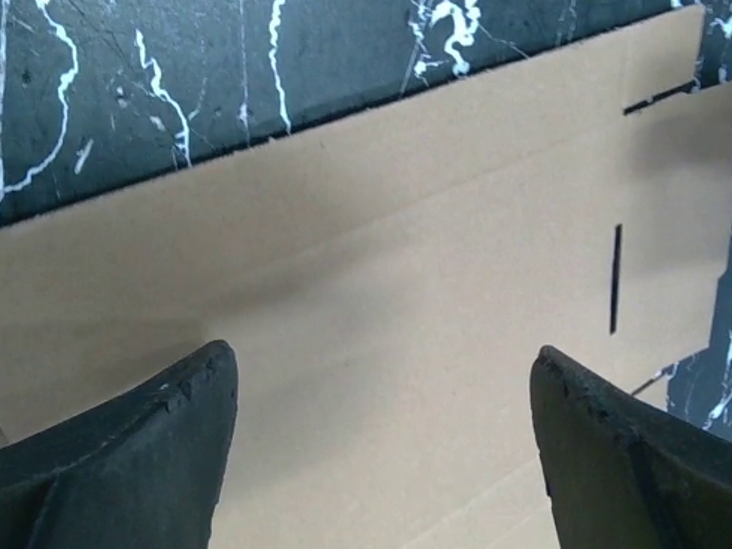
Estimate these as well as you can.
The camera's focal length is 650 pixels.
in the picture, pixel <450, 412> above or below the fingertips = below
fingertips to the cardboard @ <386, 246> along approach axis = 1.6 inches
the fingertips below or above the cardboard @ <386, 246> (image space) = below
